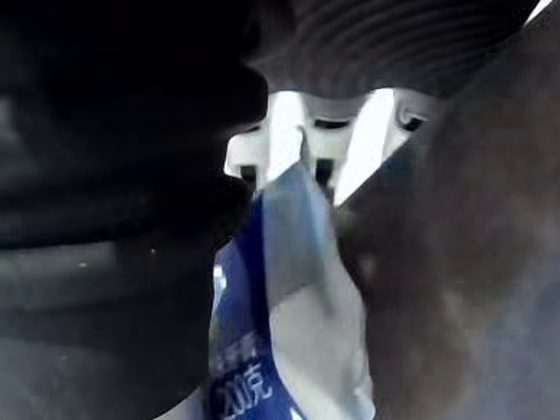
What depth does the camera see the spot at pixel [488, 348] at? Reply in plain English.
Answer:
That's 2.3 in.
Which is at a greater distance from the camera, the spot at pixel [51, 166] or the spot at pixel [506, 137]? Reply in plain English.
Answer:
That's the spot at pixel [506, 137].
Camera-to-spot at pixel [174, 314] range? Reply in plain English.
Answer:
Its depth is about 2.6 in.
What's the distance from my viewpoint to the spot at pixel [64, 363]? Reply in plain English.
Answer:
Approximately 2.4 in.
